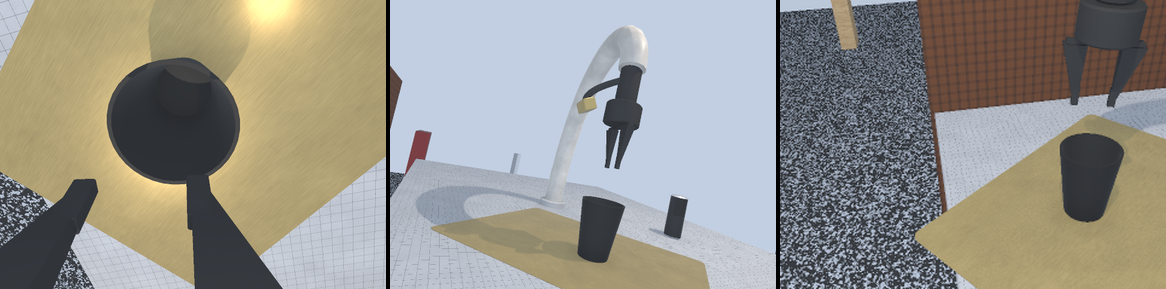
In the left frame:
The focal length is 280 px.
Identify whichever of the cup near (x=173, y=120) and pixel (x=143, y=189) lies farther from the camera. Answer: Pixel (x=143, y=189) is more distant.
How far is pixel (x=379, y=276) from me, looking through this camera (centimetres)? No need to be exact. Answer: 38 cm, roughly.
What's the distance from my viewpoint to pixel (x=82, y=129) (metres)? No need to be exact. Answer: I'd estimate 0.31 m.
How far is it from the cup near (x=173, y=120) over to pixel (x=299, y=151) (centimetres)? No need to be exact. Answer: It's about 14 cm.
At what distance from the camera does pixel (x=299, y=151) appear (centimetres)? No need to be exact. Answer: It's about 31 cm away.
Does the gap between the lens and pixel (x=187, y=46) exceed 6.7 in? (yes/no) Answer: Yes
